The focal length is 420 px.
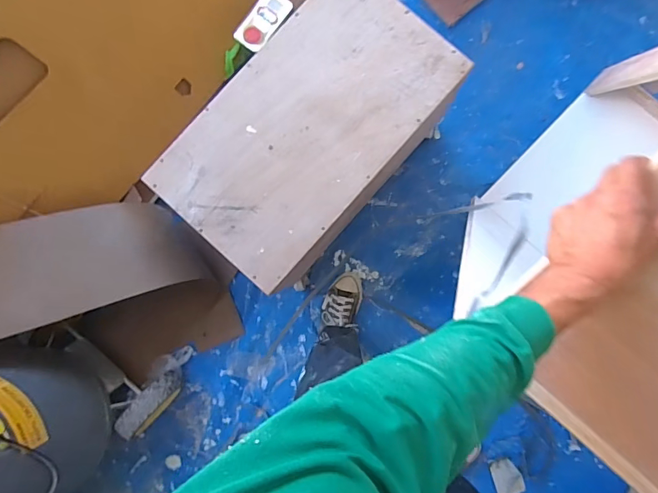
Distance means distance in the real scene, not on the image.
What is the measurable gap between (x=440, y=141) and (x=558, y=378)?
3.074ft

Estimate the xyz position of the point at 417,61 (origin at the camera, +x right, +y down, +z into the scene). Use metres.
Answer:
(0.195, -0.405, 0.892)

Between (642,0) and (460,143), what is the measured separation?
730mm

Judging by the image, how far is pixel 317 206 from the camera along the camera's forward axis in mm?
923

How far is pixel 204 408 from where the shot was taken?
4.452 ft

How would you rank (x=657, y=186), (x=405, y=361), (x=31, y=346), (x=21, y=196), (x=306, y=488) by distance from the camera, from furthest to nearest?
1. (x=31, y=346)
2. (x=21, y=196)
3. (x=657, y=186)
4. (x=405, y=361)
5. (x=306, y=488)

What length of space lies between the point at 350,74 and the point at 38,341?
1082mm

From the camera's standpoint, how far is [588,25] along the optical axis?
1245mm

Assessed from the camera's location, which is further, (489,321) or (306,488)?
(489,321)

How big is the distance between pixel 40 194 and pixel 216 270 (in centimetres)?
47.4

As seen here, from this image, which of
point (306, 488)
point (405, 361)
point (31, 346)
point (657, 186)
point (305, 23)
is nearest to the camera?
point (306, 488)

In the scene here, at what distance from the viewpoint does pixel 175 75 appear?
1102 millimetres

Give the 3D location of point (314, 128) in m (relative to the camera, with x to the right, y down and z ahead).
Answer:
(-0.030, -0.259, 0.917)

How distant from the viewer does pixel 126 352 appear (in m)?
1.301

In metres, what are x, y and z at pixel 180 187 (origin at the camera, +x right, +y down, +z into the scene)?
(-0.321, -0.131, 0.937)

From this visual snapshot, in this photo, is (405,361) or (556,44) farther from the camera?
(556,44)

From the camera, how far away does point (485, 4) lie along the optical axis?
4.134 feet

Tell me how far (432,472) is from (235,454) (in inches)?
5.81

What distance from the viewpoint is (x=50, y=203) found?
3.544 ft

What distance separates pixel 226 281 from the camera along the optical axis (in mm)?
1317

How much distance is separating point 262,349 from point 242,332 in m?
0.081

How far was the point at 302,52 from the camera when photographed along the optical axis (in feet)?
2.990

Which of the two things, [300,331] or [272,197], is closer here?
[272,197]
